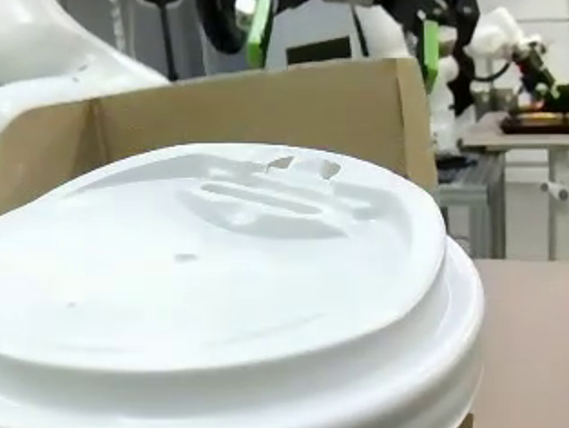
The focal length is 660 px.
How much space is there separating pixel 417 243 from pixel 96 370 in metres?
0.046

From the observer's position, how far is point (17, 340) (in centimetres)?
6.7

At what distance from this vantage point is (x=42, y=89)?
0.609 meters

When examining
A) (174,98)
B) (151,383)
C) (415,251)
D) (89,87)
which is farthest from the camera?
(89,87)

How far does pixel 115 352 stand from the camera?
0.212 feet

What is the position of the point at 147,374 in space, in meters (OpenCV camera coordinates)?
(-0.013, 0.016, 0.062)

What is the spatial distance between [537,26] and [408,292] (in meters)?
6.347

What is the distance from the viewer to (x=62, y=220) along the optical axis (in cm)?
9.7

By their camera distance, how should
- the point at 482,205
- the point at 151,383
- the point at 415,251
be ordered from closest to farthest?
the point at 151,383 < the point at 415,251 < the point at 482,205

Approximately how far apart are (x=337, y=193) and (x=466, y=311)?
3.3 cm

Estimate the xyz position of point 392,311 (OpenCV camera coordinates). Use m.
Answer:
(0.012, 0.010, 0.072)

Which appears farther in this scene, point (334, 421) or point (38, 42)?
point (38, 42)

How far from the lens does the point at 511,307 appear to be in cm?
60.3

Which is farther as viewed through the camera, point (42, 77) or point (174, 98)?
point (42, 77)

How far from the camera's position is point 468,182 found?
2073mm

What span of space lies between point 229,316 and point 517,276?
672 millimetres

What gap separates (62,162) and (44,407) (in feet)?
0.369

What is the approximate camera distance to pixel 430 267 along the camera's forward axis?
0.266 feet

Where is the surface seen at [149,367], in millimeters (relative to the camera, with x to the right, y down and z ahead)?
(-13, 15, 62)

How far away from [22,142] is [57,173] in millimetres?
16

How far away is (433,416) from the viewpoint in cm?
7.2

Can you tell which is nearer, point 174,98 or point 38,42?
point 174,98

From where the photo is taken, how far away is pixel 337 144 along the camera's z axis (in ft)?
0.602
